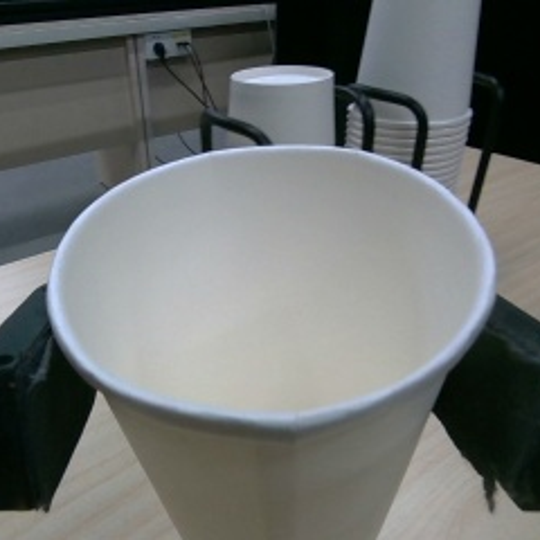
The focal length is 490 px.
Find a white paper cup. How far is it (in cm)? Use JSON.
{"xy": [280, 95], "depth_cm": 23.9}
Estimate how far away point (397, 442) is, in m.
0.064
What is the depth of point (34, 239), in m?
1.865
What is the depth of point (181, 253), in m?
0.102
